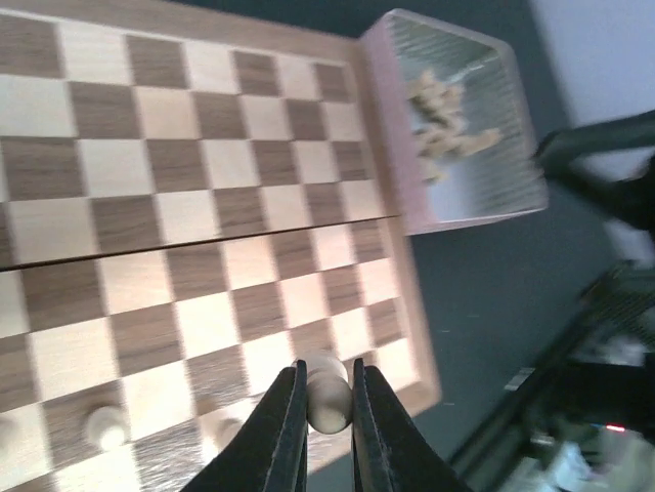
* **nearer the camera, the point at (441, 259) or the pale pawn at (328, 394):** the pale pawn at (328, 394)
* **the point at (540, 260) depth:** 18.2 in
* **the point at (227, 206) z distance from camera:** 9.1 in
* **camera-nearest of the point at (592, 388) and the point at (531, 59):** the point at (592, 388)
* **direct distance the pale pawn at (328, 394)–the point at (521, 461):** 15.1 in
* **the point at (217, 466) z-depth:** 2.1 in
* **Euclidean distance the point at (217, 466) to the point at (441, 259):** 13.1 in
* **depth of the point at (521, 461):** 14.9 in
